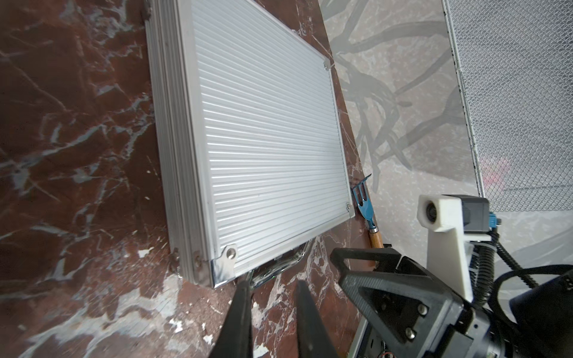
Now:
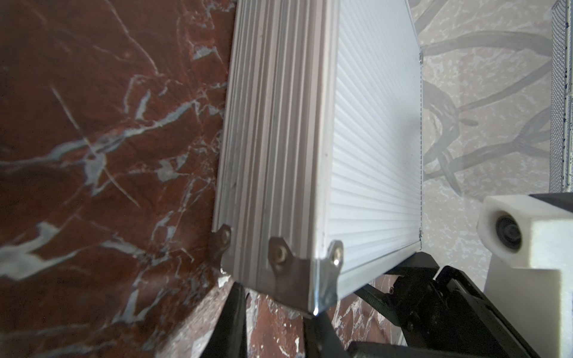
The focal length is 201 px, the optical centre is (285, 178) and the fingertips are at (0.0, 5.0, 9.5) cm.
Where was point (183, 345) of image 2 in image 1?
[110, 298]
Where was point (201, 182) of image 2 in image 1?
[114, 181]
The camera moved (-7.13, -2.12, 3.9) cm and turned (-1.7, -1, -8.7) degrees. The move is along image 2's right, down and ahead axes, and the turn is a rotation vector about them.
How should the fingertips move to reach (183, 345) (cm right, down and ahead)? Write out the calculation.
Match in image 1: (110, 298)
Lens distortion: small
Without the rotation = (110, 298) rotated by (1.7, 1, 8.7) degrees = (103, 262)
Shift in y = 262 - 345 = -83 px
Pixels from centre = 262 - 178 = 84 px
Depth = (focal length * move down - pixels from centre * move ahead) / shift = (201 * (-2.12) - 84 * 3.9) / (-83) = (-426.12 - 327.6) / (-83) = -753.72 / (-83) = 9.1 cm
Right of the camera ~ -4.6 cm
Down from the camera ~ 7.1 cm
Offset = (right, down, depth) - fingertips = (-4.6, 7.1, 9.1) - (0.0, 5.0, 9.5) = (-4.6, 2.1, -0.4) cm
Between the fingers? maybe
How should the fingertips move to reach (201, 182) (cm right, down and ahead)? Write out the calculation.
Match in image 1: (114, 181)
Lens distortion: small
Without the rotation = (114, 181) rotated by (1.7, 1, 8.7) degrees = (122, 150)
Shift in x = 122 - 201 = -79 px
Pixels from centre = 122 - 285 = -163 px
Depth = (focal length * move right - pixels from centre * move ahead) / shift = (201 * (-7.13) - (-163) * 3.9) / (-79) = (-1433.13 - (-635.7)) / (-79) = -797.43 / (-79) = 10.1 cm
Right of the camera = (x - centre x) * depth / focal length = (201 - 285) * 10.1 / 201 = -4.2 cm
Down from the camera = (y - centre y) * depth / focal length = (182 - 178) * 10.1 / 201 = 0.2 cm
Offset = (right, down, depth) - fingertips = (-4.2, 0.2, 10.1) - (0.0, 5.0, 9.5) = (-4.2, -4.8, 0.6) cm
Between the fingers? no
